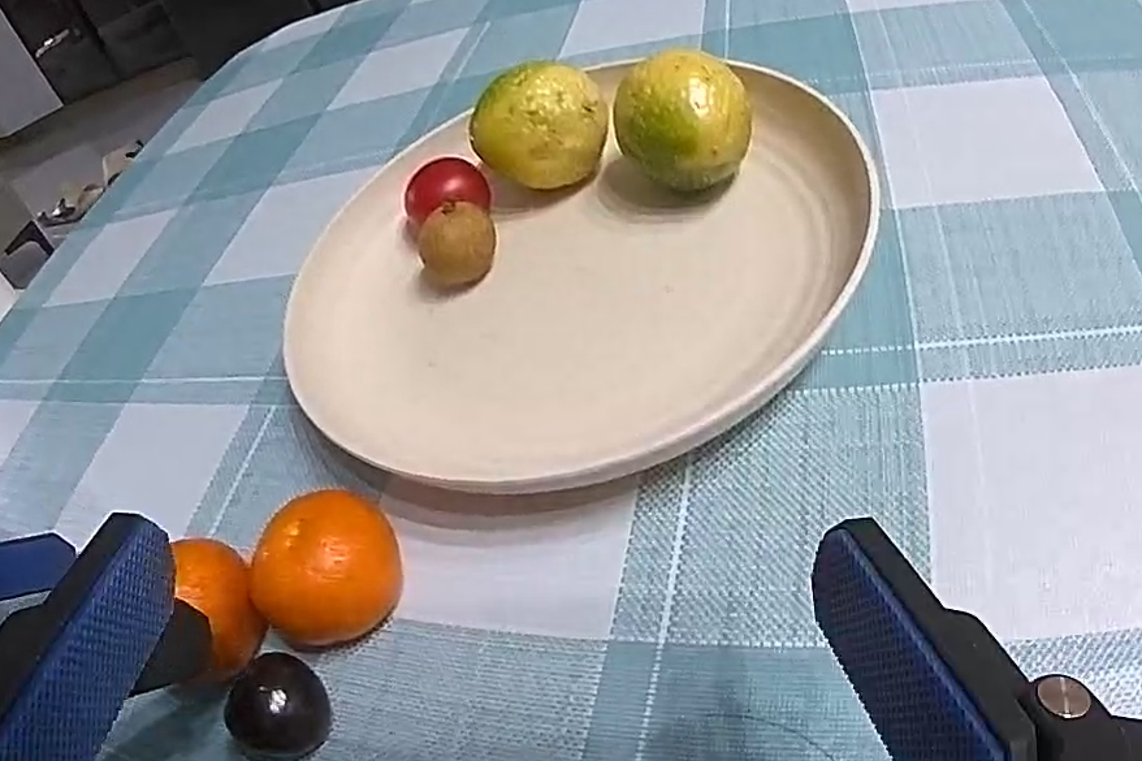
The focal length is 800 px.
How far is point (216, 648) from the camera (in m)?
0.19
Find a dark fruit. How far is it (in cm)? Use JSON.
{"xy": [278, 716], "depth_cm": 17.4}
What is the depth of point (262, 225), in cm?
39.8
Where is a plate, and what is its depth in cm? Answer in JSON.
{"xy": [634, 316], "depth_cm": 25.5}
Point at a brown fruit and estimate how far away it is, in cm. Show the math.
Position in the image: (459, 240)
Edges: (457, 202), (457, 286)
Size in the image = 286 - 202 = 84 px
Real size: about 3.0 cm
Distance from the camera = focal length * real size / size in the image = 800 * 3.0 / 84 = 28.6 cm
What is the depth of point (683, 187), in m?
0.27
